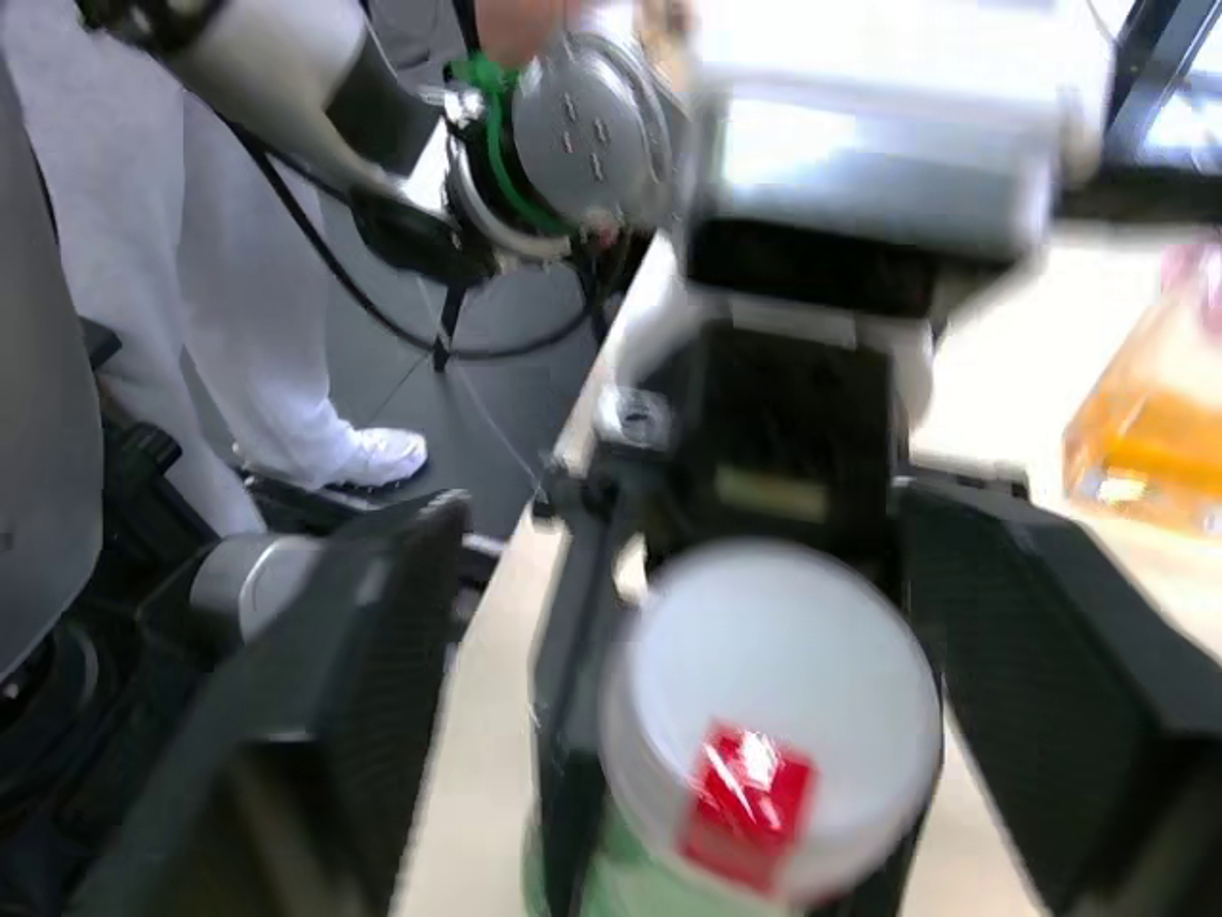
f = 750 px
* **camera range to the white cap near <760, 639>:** 8.7 centimetres
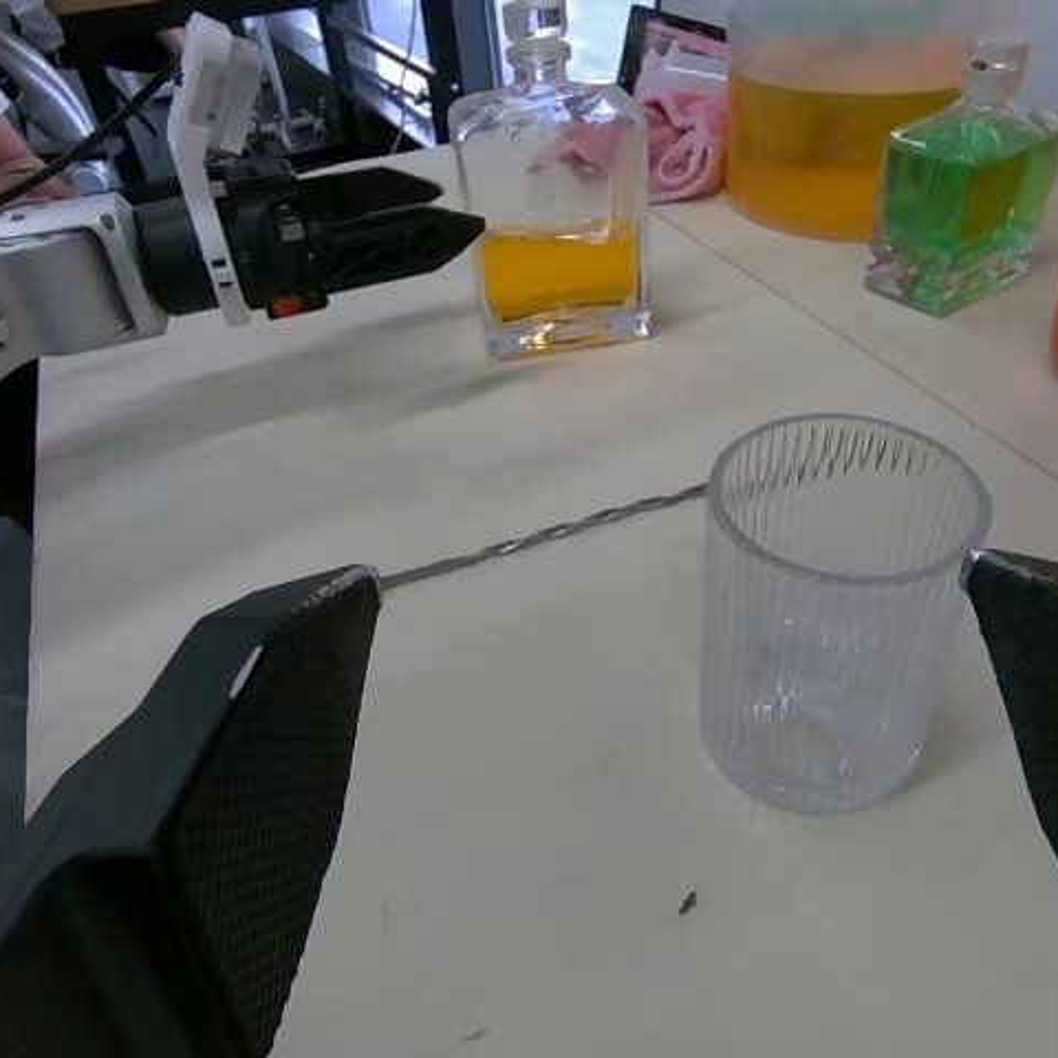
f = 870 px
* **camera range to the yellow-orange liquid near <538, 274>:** 42.8 centimetres
